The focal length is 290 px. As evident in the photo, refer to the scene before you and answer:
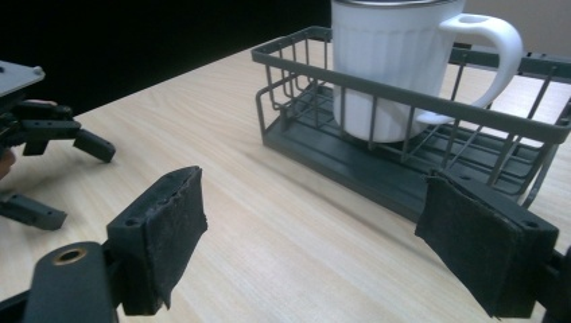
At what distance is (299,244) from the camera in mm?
221

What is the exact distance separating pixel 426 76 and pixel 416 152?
76 mm

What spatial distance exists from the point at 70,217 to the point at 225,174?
0.14m

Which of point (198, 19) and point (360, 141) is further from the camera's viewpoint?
point (198, 19)

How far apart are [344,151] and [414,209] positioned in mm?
81

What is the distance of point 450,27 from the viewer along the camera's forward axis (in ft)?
0.56

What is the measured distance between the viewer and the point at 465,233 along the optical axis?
0.248ft

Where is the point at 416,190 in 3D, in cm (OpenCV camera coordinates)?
(10.3, 2.3, 22.9)

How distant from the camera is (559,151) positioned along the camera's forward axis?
0.911ft

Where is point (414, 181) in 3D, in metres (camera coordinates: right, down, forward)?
(0.103, 0.016, 0.233)

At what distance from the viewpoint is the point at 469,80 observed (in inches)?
16.16

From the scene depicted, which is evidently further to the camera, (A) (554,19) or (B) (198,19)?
(A) (554,19)

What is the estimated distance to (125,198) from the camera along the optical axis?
11.01 inches

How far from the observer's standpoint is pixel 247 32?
112.8 centimetres

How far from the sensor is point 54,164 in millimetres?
334

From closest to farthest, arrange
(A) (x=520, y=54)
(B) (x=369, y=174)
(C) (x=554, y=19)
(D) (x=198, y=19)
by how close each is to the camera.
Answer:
(A) (x=520, y=54)
(B) (x=369, y=174)
(D) (x=198, y=19)
(C) (x=554, y=19)

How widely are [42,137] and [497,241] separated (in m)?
0.36

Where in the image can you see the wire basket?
[323, 143]

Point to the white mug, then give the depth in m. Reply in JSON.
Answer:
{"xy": [383, 74], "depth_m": 0.191}

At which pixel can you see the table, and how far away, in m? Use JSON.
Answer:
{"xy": [283, 269], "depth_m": 0.206}
